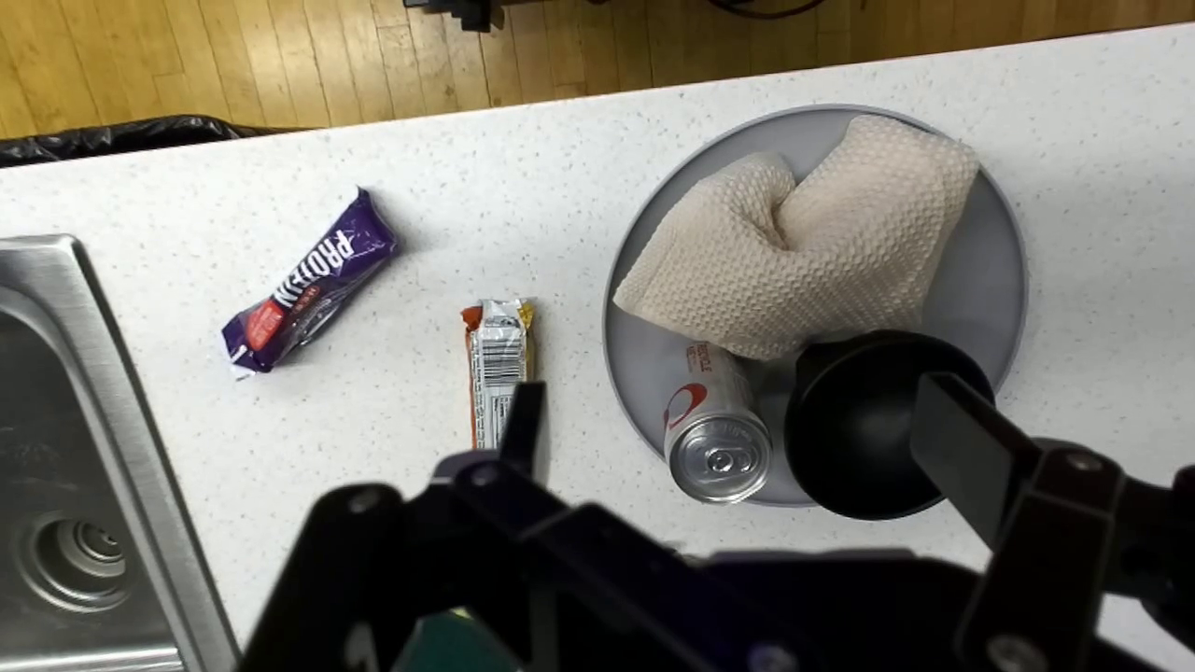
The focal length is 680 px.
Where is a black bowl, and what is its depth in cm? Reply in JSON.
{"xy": [860, 438], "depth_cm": 45.0}
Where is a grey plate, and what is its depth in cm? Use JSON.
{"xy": [643, 374], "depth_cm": 45.4}
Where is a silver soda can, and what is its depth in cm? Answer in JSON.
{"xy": [720, 455], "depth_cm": 37.0}
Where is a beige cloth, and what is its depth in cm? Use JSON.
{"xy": [821, 242], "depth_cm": 36.9}
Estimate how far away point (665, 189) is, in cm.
42.1
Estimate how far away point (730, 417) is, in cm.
36.7
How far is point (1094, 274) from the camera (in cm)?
43.7
